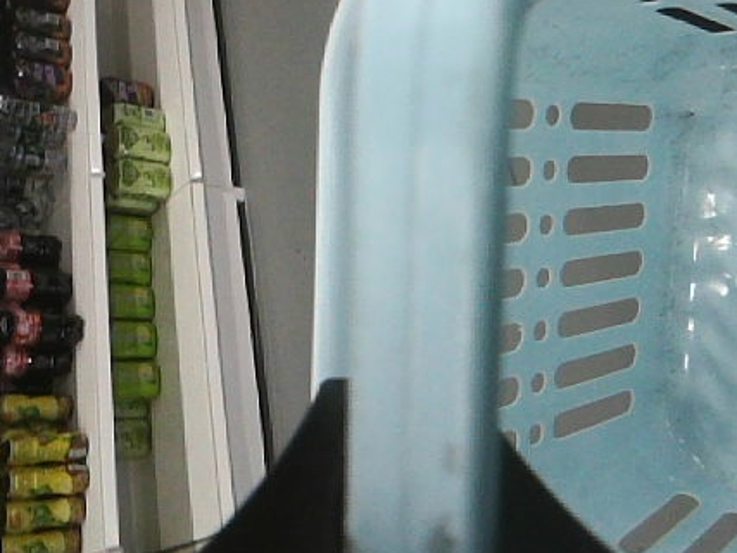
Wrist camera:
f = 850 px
Q: Which is the far one, the spot at (52, 431) or the spot at (128, 99)?
A: The spot at (128, 99) is further.
Q: Camera distance of the spot at (722, 265), in centimeters?
A: Depth: 30 cm.
Q: How far off is the spot at (202, 420) from whoever took this picture, in centimeters?
A: Roughly 215 cm from the viewpoint.
Q: how far away is the spot at (21, 247) from the camera in this shot
(Unit: centimeters)
A: That's 220 cm.
Q: What's the camera depth reading for the spot at (2, 370), in centimeters?
A: That's 205 cm.
Q: Estimate the real-world distance between the spot at (21, 247) and the spot at (52, 431). (Unit: centimeters)
A: Looks like 47 cm.
Q: How far into the scene is the spot at (57, 57), counting from the camera, in centimeters?
A: 231 cm, roughly.
Q: Give the 3D distance separating the spot at (202, 420) and the spot at (722, 265). (Unit: centimeters)
A: That's roughly 196 cm.
